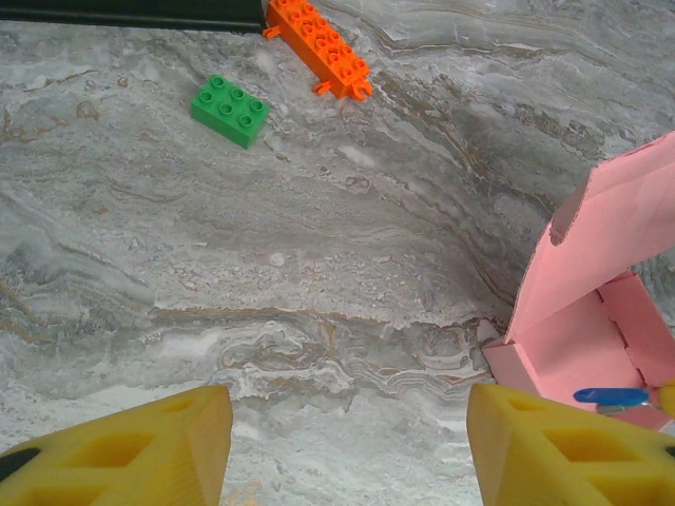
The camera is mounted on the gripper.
Prompt: If this photo were printed on thin paper, held up to a light and viewed from the back, on which side would the green brick at (224, 108) be: left or right?
Response: Right.

Prompt: If the green brick at (224, 108) were dragged vertically to the bottom of the photo, would the bottom-right quarter contain it?
Response: No.

